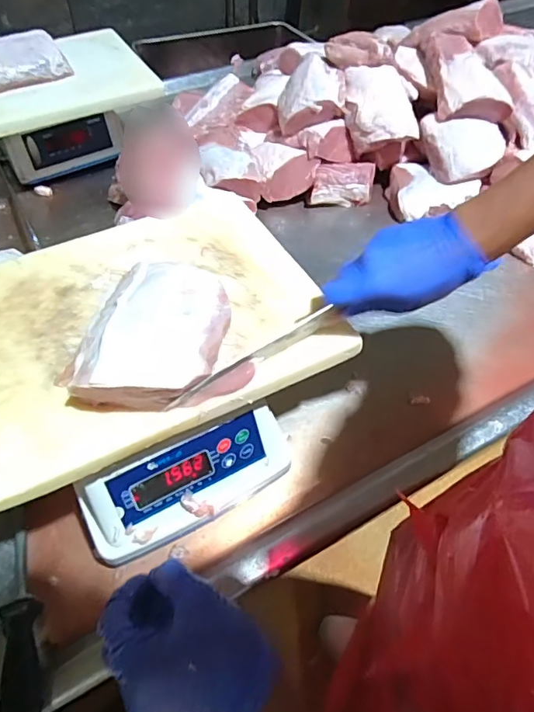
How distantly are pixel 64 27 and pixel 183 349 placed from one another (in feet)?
8.56

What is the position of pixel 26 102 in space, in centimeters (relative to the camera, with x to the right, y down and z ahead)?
(-44.3, -46.8, 84.4)

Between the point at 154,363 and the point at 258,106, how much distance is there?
72.1cm

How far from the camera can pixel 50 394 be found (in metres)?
0.46

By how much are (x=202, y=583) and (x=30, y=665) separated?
22.2 centimetres

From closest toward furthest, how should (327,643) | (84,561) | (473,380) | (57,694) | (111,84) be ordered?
(57,694), (84,561), (473,380), (111,84), (327,643)

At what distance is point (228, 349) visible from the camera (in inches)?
19.48

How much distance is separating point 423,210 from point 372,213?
9.5 cm

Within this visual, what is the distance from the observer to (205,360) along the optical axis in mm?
424

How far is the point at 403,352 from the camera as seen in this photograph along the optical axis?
70.8cm

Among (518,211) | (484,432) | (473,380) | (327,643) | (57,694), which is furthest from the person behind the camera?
(327,643)

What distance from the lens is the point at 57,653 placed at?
0.49 metres

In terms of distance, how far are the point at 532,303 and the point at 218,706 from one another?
27.93 inches

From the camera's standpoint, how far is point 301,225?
91.3 cm

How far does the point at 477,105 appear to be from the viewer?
84.6 cm

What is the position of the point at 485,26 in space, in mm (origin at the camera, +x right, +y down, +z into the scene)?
(424, -640, 930)

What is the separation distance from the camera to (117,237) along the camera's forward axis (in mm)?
601

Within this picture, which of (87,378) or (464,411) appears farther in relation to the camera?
(464,411)

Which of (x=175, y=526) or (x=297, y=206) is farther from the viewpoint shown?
(x=297, y=206)

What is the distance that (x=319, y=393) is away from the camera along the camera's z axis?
68.7cm

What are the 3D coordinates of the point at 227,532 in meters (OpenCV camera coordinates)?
(-0.045, 0.199, 0.568)

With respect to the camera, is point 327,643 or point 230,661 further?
point 327,643

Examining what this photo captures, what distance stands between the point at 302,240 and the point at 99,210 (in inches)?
16.19
